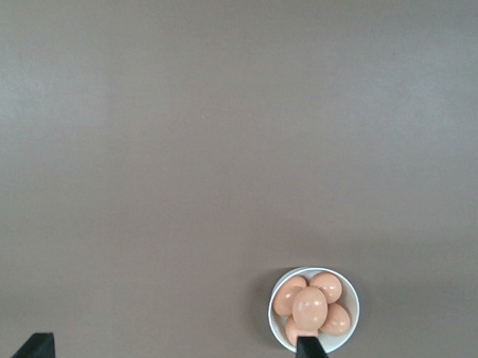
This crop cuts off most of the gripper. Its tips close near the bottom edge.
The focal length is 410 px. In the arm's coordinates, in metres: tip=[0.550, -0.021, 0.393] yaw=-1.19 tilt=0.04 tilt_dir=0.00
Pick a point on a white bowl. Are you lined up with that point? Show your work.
White bowl: at (348, 300)
Going straight down, the gripper lands at: (191, 215)
Gap right in the image ~ 0.206 m
Gap up in the image ~ -0.114 m
Image right, in the arm's axes = (cos(yaw), sin(yaw)) = (cos(-1.19), sin(-1.19)) = (0.372, -0.928)
Image up, in the arm's axes = (-sin(yaw), cos(yaw)) = (0.928, 0.372)
Move = gap right * image right + gap up * image up = 0.206 * (0.372, -0.928) + (-0.114) * (0.928, 0.372) = (-0.029, -0.234) m
New position = tip + move = (0.550, -0.021) + (-0.029, -0.234) = (0.521, -0.255) m
Length of the move = sqrt((-0.029)**2 + (-0.234)**2) = 0.236 m
Lined up (within 0.02 m)? 0.236 >= 0.02, so no
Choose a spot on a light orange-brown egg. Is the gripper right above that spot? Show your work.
Light orange-brown egg: at (324, 281)
Going straight down, the gripper lands at: (191, 215)
Gap right in the image ~ 0.171 m
Gap up in the image ~ -0.084 m
Image right, in the arm's axes = (cos(yaw), sin(yaw)) = (cos(-1.19), sin(-1.19)) = (0.372, -0.928)
Image up, in the arm's axes = (-sin(yaw), cos(yaw)) = (0.928, 0.372)
Move = gap right * image right + gap up * image up = 0.171 * (0.372, -0.928) + (-0.084) * (0.928, 0.372) = (-0.014, -0.190) m
New position = tip + move = (0.550, -0.021) + (-0.014, -0.190) = (0.536, -0.211) m
Length of the move = sqrt((-0.014)**2 + (-0.190)**2) = 0.191 m
Lined up (within 0.02 m)? 0.191 >= 0.02, so no
